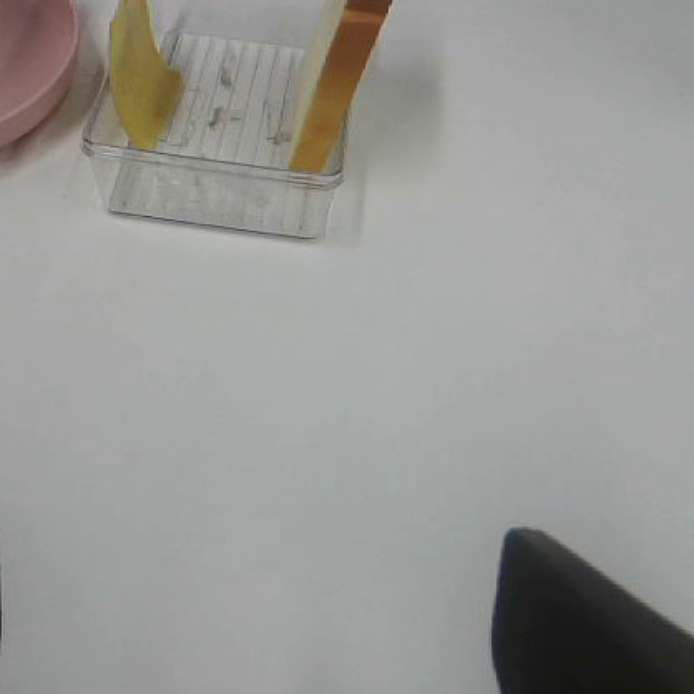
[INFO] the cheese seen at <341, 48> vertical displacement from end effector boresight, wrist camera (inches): up: 2.9
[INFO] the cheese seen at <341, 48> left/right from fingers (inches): right: 1.9
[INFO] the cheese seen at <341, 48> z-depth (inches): 15.8
